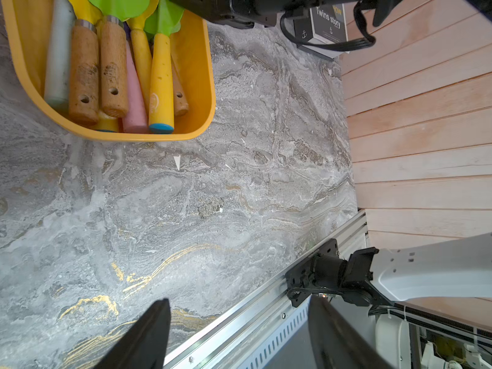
What distance along the pointing axis separates the jaws from the yellow-orange plastic storage box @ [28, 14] (centimeters)? Leave out the unit. Answer: 16.8
how far to strafe and how far to raise or lower to aim at the yellow-orange plastic storage box
I need it in centimeters. Leave out the unit. Positive means left and down. Answer: 18.8, -13.5
